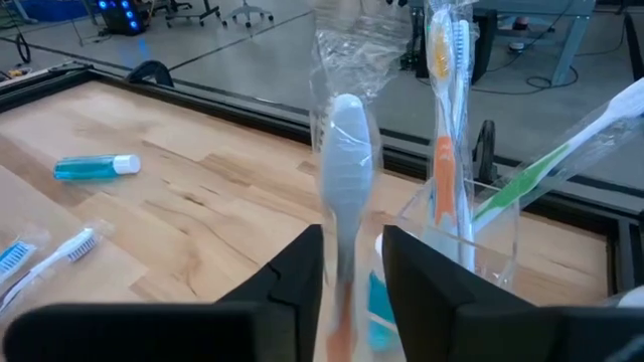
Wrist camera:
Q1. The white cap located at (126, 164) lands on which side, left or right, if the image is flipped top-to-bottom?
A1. left

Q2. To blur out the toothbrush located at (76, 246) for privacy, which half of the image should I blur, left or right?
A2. left

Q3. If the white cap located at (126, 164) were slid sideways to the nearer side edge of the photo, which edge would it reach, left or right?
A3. left

